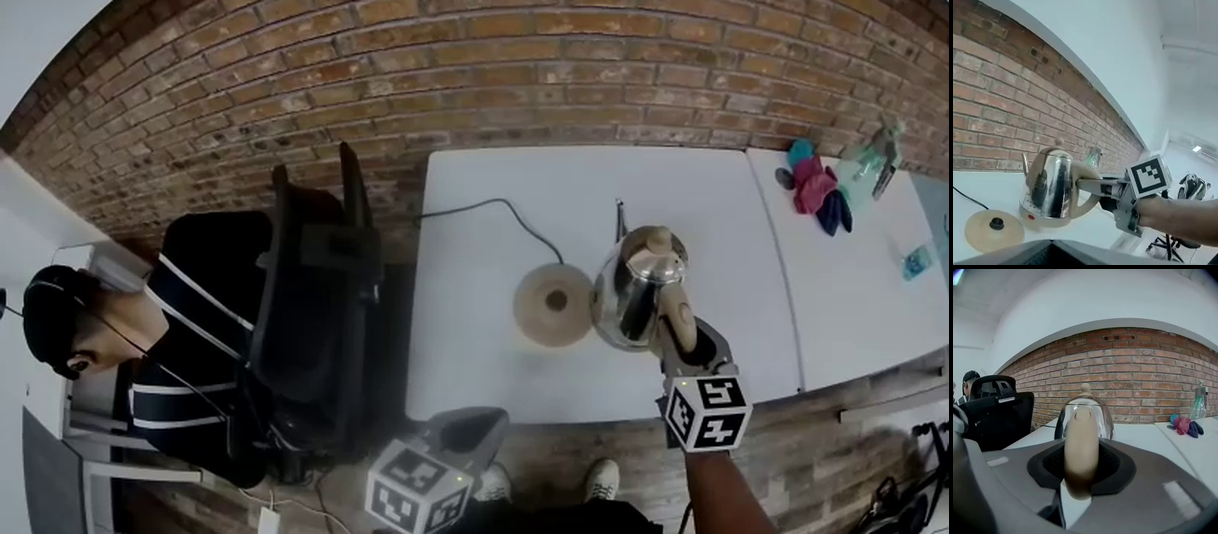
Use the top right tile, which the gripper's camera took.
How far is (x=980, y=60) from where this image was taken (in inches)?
18.20

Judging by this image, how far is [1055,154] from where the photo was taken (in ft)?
1.096

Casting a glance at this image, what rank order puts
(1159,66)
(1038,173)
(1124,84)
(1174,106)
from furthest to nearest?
1. (1174,106)
2. (1159,66)
3. (1124,84)
4. (1038,173)

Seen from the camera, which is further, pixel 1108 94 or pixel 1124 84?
pixel 1124 84

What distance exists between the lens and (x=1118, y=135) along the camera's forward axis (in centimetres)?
180.0

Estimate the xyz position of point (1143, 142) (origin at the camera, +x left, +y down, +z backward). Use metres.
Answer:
(-1.015, 0.146, -2.529)

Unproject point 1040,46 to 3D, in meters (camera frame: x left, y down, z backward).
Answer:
(0.207, -0.447, -0.678)

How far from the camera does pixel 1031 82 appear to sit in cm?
68.3

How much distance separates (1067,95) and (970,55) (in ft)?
1.926

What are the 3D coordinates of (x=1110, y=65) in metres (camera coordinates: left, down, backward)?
(-0.177, -0.458, -0.990)

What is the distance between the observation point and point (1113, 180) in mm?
293

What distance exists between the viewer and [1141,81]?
155.7 cm

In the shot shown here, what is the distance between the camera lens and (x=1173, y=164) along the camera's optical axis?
17.937ft

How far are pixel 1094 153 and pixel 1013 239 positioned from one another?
2.787 feet

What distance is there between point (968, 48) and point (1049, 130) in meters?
0.599

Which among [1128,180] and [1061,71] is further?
[1061,71]

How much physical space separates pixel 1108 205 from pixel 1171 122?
11.779ft

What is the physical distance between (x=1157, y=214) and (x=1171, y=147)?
6.441 metres

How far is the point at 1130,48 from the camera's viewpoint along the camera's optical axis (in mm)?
1199

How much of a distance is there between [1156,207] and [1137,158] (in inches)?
122.23

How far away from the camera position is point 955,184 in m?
0.343

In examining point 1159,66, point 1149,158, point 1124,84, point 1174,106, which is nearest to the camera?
point 1149,158

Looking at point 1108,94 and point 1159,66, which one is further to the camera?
point 1159,66
